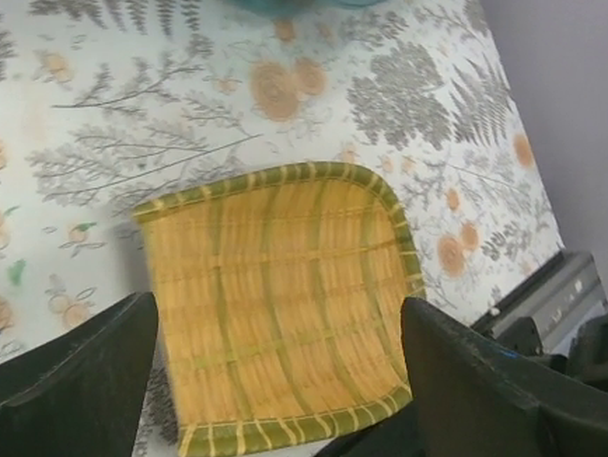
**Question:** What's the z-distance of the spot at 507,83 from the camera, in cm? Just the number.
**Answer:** 67.9

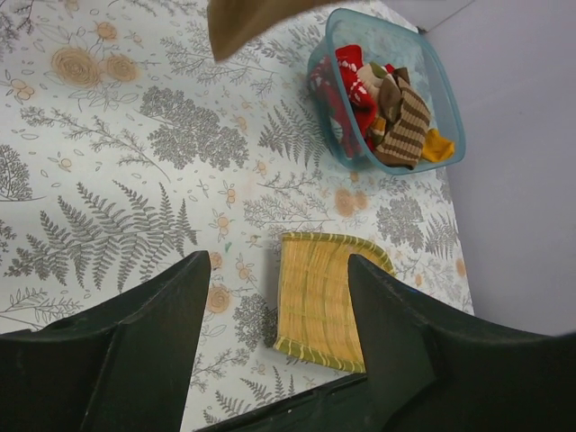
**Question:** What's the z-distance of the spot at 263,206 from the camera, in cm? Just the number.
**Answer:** 42.4

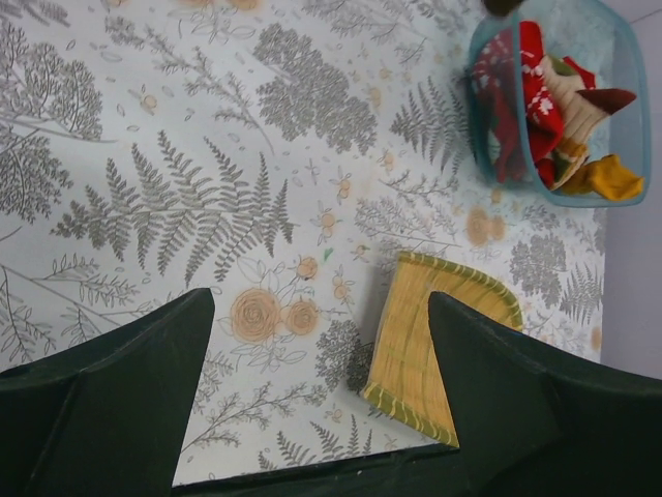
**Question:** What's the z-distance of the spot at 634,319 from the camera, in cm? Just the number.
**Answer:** 65.9

